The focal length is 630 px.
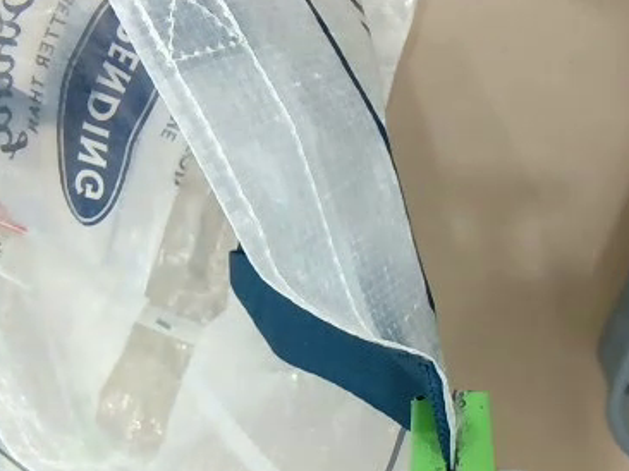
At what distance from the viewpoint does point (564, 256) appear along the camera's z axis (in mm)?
328

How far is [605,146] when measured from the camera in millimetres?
327

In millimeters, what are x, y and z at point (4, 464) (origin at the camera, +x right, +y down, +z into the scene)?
(-357, 253, 622)

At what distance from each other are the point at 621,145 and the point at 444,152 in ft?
0.34

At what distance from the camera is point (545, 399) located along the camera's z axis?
321 millimetres

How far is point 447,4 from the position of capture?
14.45 inches

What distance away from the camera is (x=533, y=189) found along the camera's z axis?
1.107 feet

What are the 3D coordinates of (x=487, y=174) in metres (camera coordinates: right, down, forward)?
(0.098, -0.036, 0.347)

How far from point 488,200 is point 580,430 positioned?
139 millimetres

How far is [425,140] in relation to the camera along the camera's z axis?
14.21 inches

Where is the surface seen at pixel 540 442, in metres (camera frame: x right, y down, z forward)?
(0.126, 0.113, 0.319)

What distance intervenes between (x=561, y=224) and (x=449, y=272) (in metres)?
0.07

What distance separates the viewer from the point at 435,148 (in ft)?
1.18

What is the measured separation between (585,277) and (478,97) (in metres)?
0.12

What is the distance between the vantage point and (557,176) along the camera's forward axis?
0.33 m

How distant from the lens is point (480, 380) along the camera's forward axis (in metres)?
0.33
